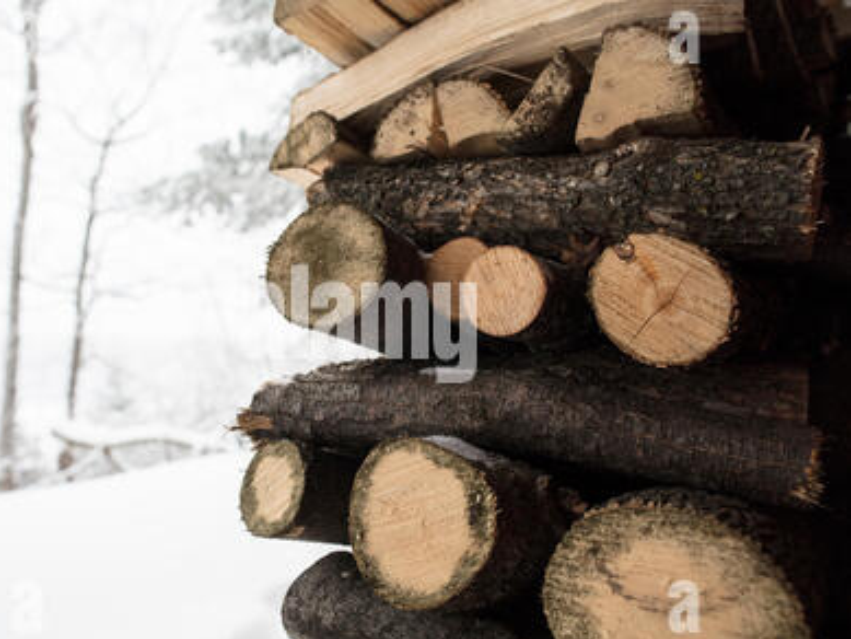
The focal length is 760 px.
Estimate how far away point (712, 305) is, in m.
0.502
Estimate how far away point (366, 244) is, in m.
0.608
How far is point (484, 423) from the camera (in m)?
0.600
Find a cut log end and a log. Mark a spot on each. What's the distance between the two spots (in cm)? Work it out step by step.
Cut log end: at (674, 583), depth ≈ 45.1 cm
Log: at (580, 421), depth ≈ 56.3 cm
Offset in the image plane ≈ 8.9 cm
Depth offset = 56.3 - 45.1 = 11.2 cm
Total distance = sqrt(offset in the image plane^2 + depth offset^2) = sqrt(8.9^2 + 11.2^2) = 14.3 cm
